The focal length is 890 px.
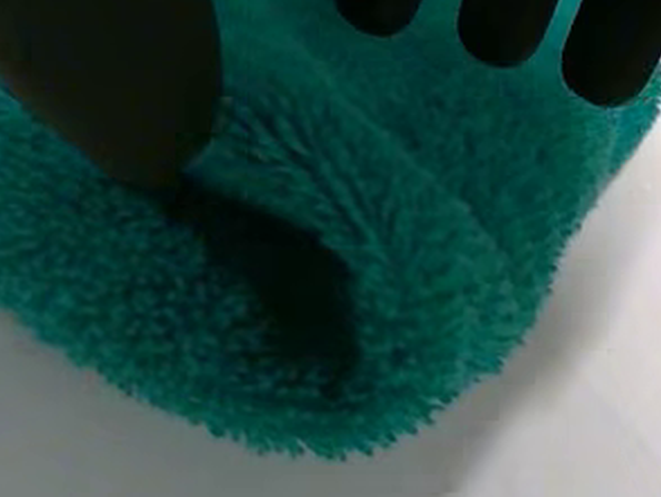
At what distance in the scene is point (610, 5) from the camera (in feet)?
0.448

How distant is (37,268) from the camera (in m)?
0.147

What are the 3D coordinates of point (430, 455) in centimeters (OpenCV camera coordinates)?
(1.9, 3.8, 16.9)

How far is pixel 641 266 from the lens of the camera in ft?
0.732

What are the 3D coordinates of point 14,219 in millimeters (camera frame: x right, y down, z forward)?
(-49, -5, 148)

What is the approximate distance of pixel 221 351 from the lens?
0.487 ft

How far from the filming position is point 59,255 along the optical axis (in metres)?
0.147

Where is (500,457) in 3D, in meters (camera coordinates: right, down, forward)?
(0.033, 0.041, 0.175)

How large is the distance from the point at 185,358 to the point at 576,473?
0.275 feet

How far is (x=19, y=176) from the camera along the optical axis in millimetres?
149

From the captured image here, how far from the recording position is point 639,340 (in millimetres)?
207

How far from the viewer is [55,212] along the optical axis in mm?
148

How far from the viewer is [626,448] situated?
18.8 cm
